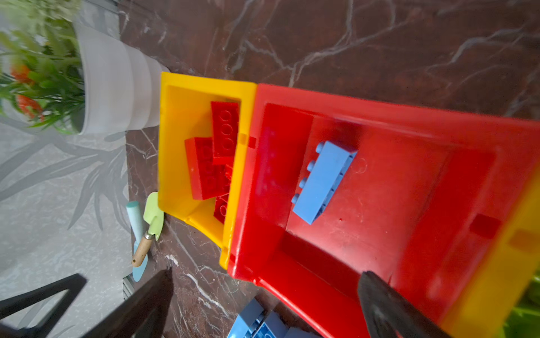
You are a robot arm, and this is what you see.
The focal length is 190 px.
If the hand sits mid-frame, which side of it, left or right, has less room to spare because of the smooth white pot @ x=122, y=74? -> left
If the image is split into two equal columns numbered 0 and 1 from the right, which holds the yellow bin @ x=180, y=120, column 0 or column 1? -> column 1
Moving straight from the camera at a steady speed, which of the blue lego @ x=327, y=169 or the trowel @ x=152, y=216 would be reached sooner? -> the blue lego
